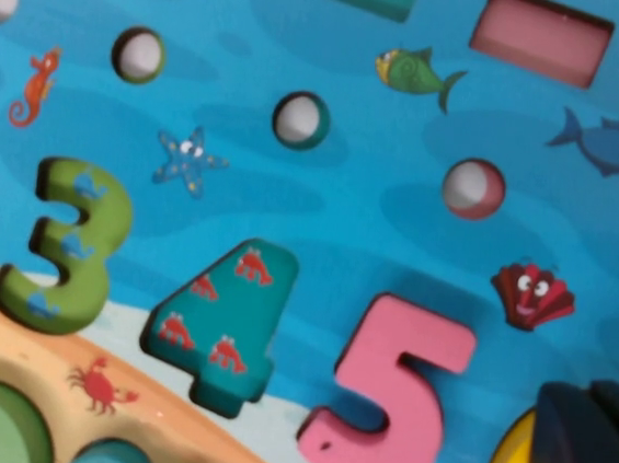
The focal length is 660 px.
**Estimate depth: point (582, 346). Report lengths in centimetres. Leave out the unit.**
14.1

**Give the depth of the blue board seen at (333, 197) relative to the camera. Report lengths in centimetres. Leave out the unit.**
14.8

**does the camera sit more than 8 centimeters from point (91, 102)**
Yes

**Please tell me the depth of point (26, 220) as seen from the camera. Report lengths in centimetres. Leave out the unit.**
16.0

**How far does the camera sit from point (24, 332)? Report lengths in centimetres. Leave out the unit.**
15.9

**Estimate the distance from the camera to point (356, 47). Report lengths in centimetres. Leave out the unit.**
14.7

**What's the range from the camera to point (307, 25)? Report lengths in centimetres. Leave out the unit.**
14.9

